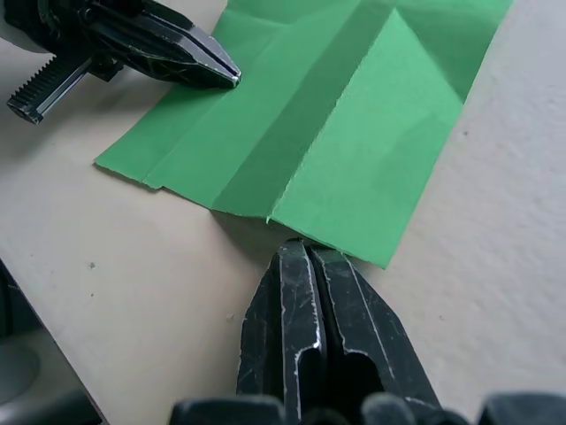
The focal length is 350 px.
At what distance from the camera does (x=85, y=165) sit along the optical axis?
164 mm

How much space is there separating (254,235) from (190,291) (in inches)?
1.08

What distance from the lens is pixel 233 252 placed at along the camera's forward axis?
4.54 inches

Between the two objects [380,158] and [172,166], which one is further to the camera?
[172,166]

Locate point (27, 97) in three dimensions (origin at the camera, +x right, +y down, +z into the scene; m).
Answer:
(-0.114, -0.050, 0.154)

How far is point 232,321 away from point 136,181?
80 mm

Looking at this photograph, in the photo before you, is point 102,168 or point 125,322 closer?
point 125,322

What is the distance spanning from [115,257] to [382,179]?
0.099 metres

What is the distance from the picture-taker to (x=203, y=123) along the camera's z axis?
0.155 metres

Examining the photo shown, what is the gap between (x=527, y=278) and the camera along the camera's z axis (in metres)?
0.091

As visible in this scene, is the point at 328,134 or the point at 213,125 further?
the point at 213,125

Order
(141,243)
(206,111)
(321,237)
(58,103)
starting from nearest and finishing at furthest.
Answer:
(321,237), (141,243), (206,111), (58,103)

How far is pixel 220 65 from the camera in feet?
0.520

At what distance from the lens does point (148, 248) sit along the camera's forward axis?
126 millimetres

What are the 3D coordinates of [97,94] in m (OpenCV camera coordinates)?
(-0.105, -0.065, 0.194)

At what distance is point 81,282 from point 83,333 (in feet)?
0.063

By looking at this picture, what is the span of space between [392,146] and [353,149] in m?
0.014

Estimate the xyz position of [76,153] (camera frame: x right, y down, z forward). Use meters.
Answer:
(-0.103, -0.028, 0.171)

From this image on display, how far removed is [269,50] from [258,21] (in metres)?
0.030

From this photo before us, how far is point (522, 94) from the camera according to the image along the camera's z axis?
0.122 metres

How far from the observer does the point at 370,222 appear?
0.342 feet

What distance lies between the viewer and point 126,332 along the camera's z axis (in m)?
0.110

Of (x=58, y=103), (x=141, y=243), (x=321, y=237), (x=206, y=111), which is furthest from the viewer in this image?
(x=58, y=103)
